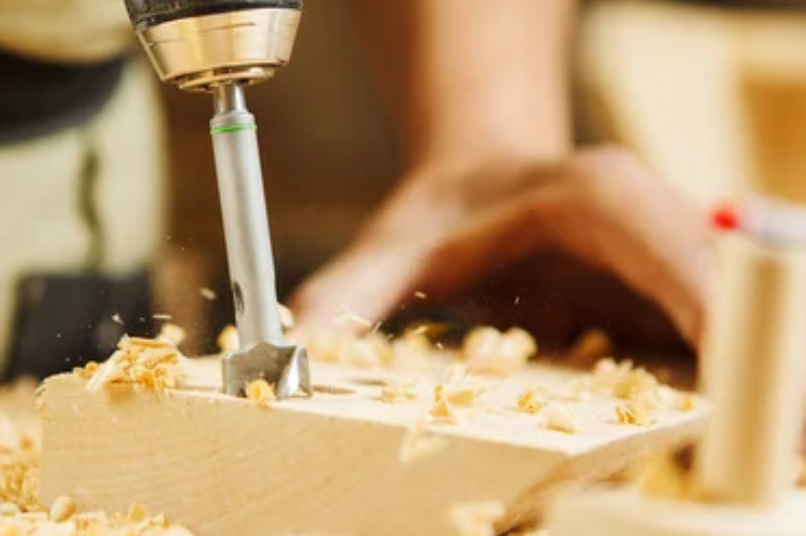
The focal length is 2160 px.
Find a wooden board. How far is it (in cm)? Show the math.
Location: (333, 457)
Endpoints: (42, 463), (696, 431)
Size in the image = sqrt((696 - 42)**2 + (463 - 431)**2) = 655 px
Actual size ~ 17.9 cm
Depth = focal length * actual size / size in the image = 2160 * 17.9 / 655 = 59.0 cm
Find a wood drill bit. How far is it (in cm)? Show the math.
Location: (251, 256)
Endpoints: (225, 85), (277, 396)
Size in the image = sqrt((277 - 225)**2 + (396 - 85)**2) = 315 px
Actual size ~ 9.0 cm
Depth = focal length * actual size / size in the image = 2160 * 9.0 / 315 = 61.7 cm
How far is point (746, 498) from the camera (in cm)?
50.0
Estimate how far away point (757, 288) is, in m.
0.486
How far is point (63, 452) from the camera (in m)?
0.630
